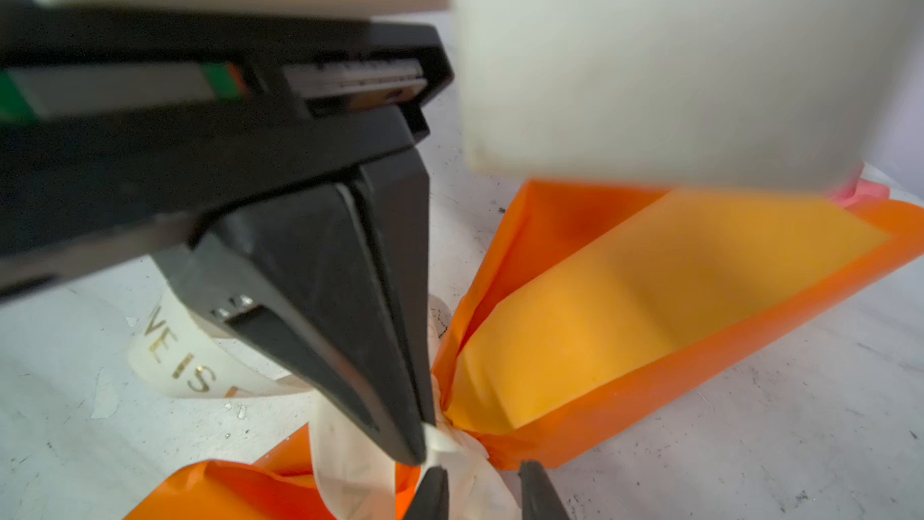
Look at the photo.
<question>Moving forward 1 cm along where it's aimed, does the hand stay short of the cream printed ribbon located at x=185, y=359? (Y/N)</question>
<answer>Y</answer>
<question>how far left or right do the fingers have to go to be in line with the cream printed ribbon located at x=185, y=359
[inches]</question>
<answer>About 3.7 in left.</answer>
